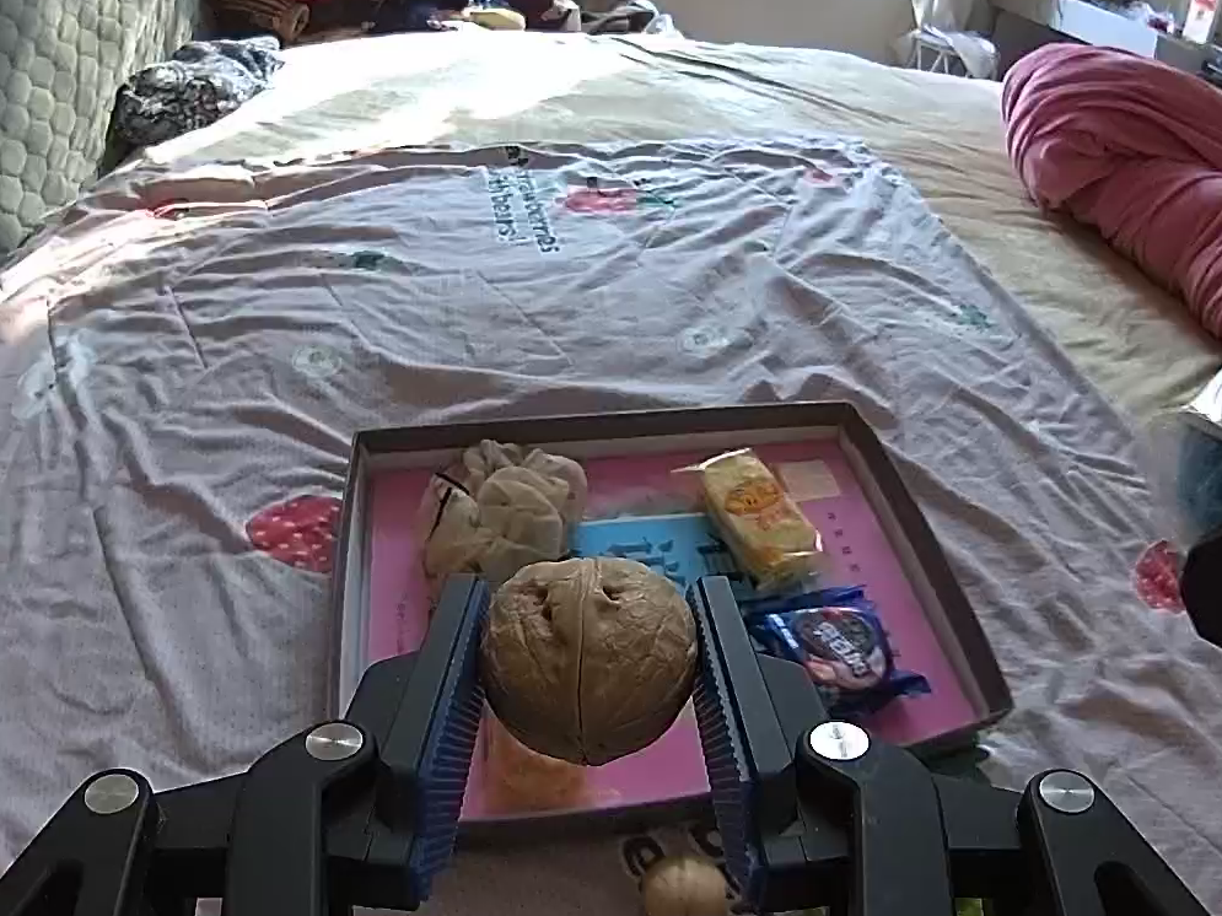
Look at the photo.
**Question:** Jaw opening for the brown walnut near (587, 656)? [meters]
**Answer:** roughly 0.030 m

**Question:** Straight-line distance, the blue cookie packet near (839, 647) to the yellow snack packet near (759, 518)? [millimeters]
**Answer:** roughly 86 mm

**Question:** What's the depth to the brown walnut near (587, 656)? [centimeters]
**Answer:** roughly 9.7 cm

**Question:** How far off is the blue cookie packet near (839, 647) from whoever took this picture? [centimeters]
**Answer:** roughly 32.5 cm

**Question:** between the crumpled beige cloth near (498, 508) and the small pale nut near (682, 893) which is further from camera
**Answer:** the crumpled beige cloth

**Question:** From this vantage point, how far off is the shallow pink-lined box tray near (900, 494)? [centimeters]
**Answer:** roughly 40.9 cm

